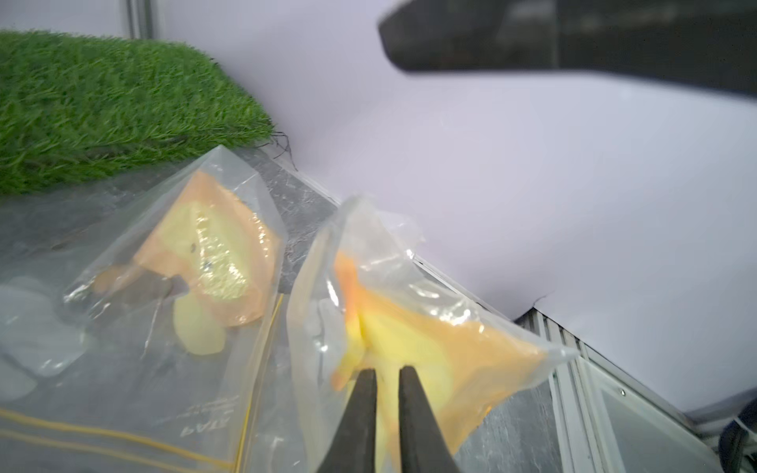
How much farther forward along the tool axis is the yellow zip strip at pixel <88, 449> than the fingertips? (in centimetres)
1.1

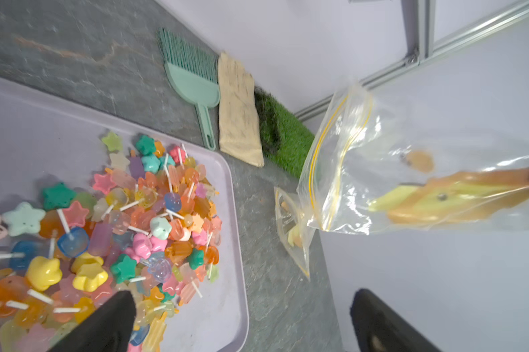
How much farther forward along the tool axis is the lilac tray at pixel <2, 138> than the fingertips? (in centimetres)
11.2

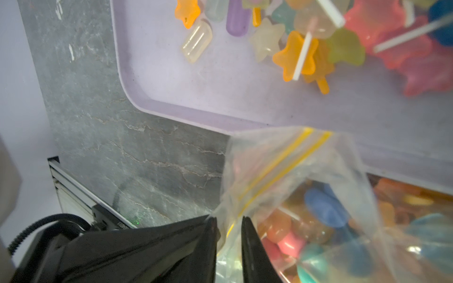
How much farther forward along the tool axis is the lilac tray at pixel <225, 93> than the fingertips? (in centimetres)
5.7

